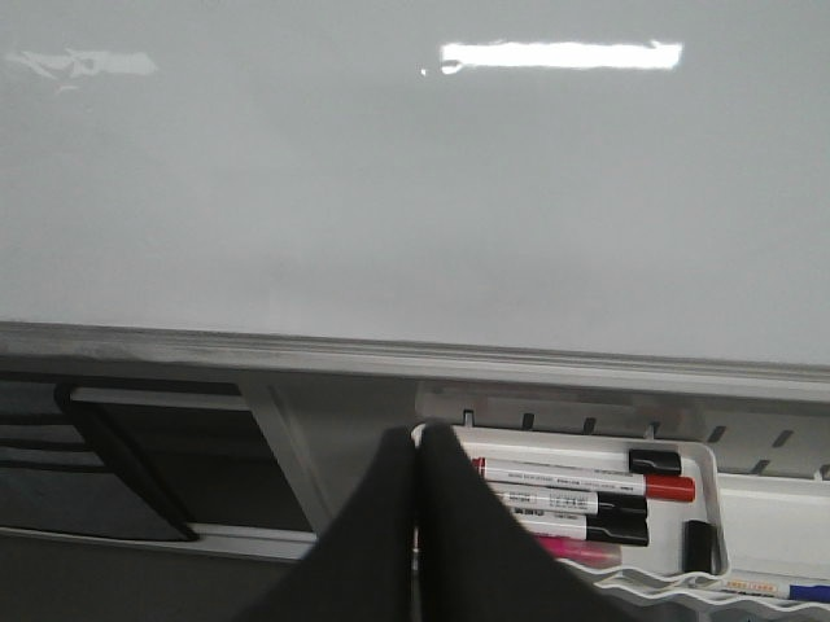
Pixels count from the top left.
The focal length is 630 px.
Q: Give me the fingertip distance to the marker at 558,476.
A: Approximately 33.0 cm
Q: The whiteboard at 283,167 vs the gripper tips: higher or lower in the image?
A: Higher
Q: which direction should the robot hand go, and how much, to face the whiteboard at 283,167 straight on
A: Left 6.1 cm, up 2.4 cm
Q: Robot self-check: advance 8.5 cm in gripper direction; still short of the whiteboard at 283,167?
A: Yep
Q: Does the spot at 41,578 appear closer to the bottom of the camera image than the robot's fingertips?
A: Yep
